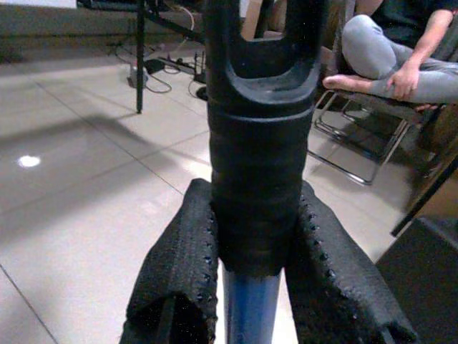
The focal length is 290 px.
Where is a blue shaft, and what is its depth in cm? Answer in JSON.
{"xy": [250, 315], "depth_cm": 9.6}
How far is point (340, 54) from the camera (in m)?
1.252
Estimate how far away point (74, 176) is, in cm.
98.1
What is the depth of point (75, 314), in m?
0.658
